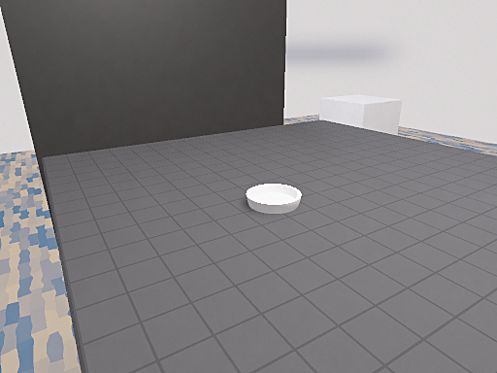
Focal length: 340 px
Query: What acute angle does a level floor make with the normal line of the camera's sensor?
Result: 21°.
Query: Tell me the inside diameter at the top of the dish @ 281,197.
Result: 5 centimetres.
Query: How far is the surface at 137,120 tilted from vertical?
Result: 0°.
